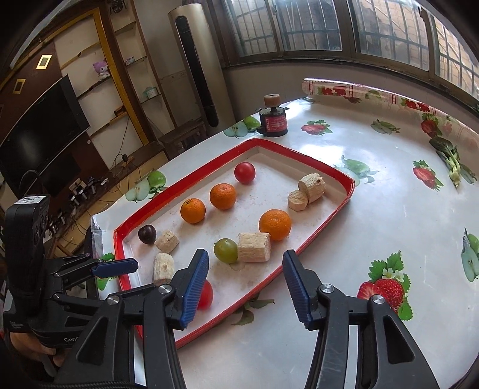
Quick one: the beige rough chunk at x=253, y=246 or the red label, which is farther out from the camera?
The red label.
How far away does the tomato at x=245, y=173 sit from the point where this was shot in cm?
26.5 cm.
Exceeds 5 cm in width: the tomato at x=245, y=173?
No.
